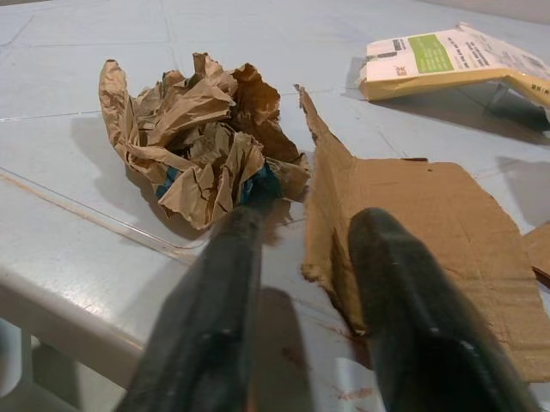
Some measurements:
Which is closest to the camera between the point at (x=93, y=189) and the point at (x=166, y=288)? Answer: point at (x=166, y=288)
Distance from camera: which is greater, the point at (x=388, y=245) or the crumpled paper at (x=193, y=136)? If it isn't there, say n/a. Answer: crumpled paper at (x=193, y=136)
